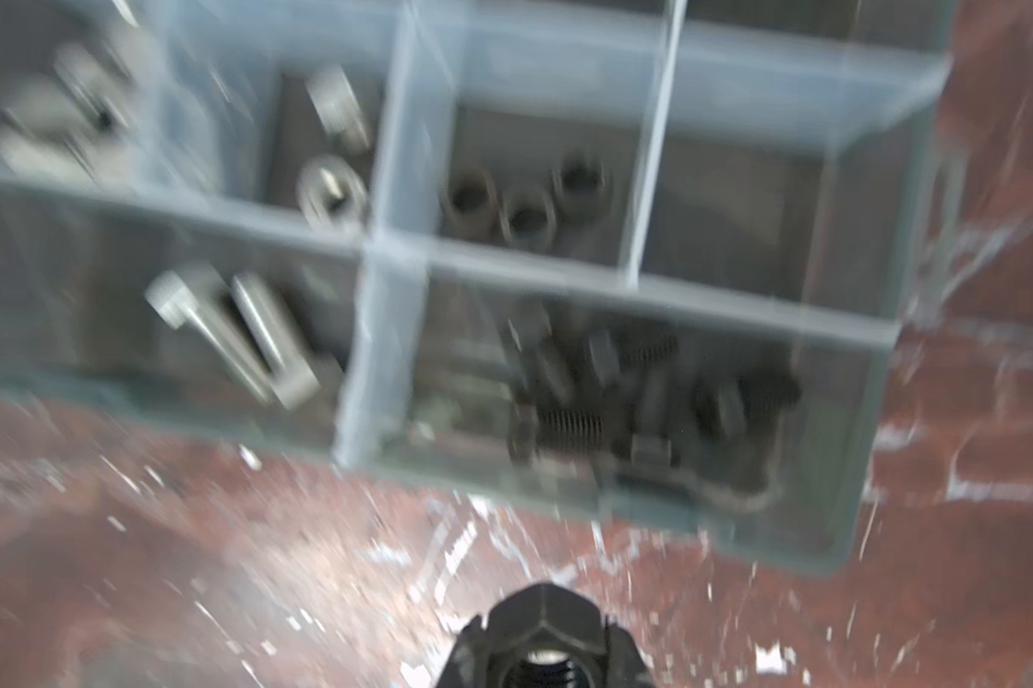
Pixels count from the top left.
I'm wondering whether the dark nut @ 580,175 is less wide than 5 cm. Yep
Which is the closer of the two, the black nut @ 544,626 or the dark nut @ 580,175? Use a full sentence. The black nut @ 544,626 and the dark nut @ 580,175 differ in depth, and the closer of them is the black nut.
